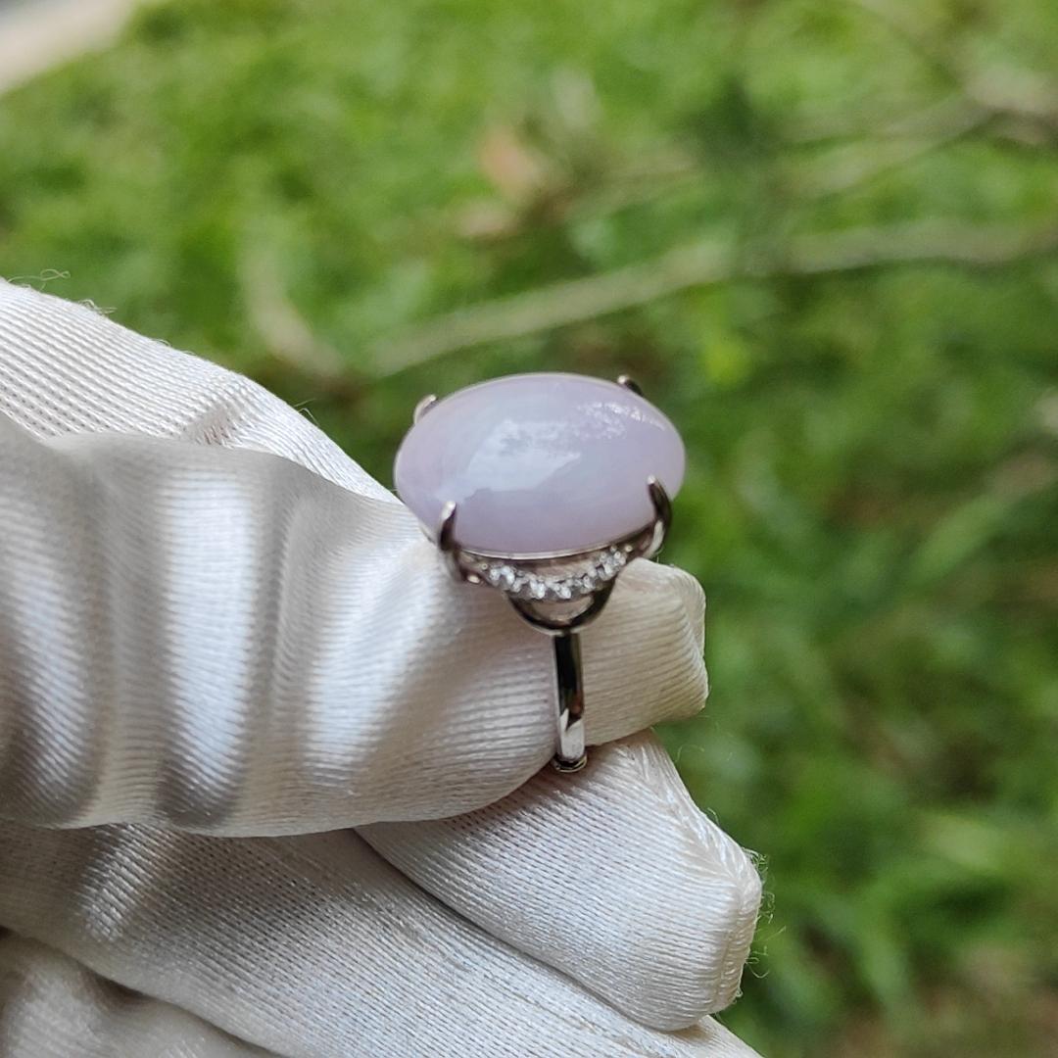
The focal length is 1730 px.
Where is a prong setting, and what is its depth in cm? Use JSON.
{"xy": [450, 542], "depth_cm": 11.4}
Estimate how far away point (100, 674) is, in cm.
11.6
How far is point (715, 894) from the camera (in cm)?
12.8
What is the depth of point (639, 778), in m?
0.131
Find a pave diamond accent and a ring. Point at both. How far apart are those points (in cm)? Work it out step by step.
Pave diamond accent: pixel (553, 578), depth ≈ 11.4 cm
Ring: pixel (543, 501), depth ≈ 11.3 cm
Offset across the image ≈ 0.5 cm
Depth offset = 11.4 - 11.3 = 0.1 cm
Total distance = sqrt(offset across the image^2 + depth offset^2) = sqrt(0.5^2 + 0.1^2) = 0.5 cm
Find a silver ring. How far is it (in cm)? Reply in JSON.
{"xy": [554, 585], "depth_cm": 11.4}
